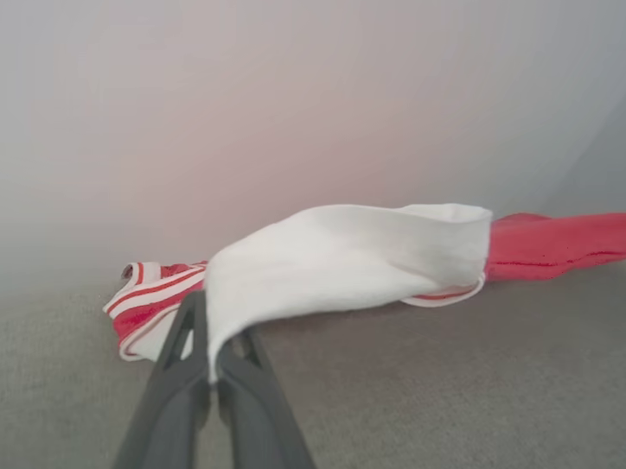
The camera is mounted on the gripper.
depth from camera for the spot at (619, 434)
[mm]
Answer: Approximately 270 mm
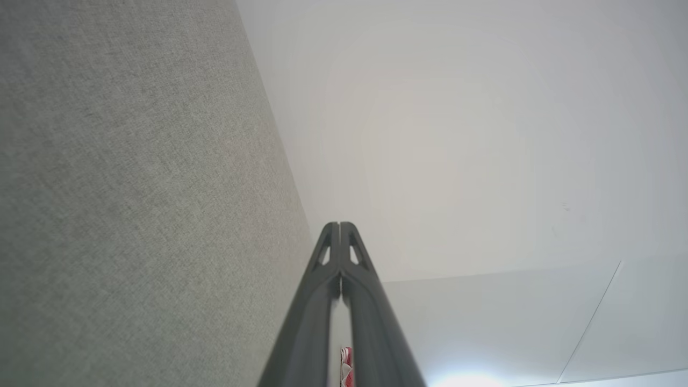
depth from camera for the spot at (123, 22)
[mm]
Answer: Approximately 162 mm
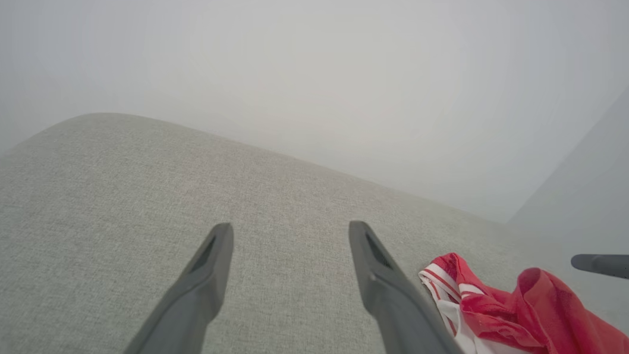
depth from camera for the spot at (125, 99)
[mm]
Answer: Approximately 609 mm
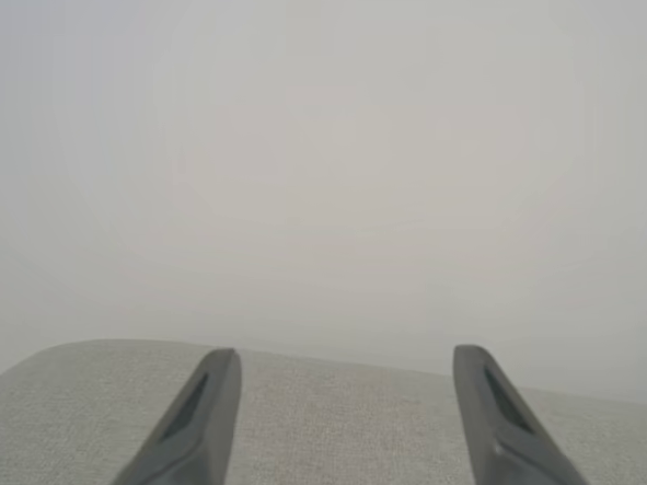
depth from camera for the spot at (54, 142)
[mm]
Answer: Approximately 667 mm
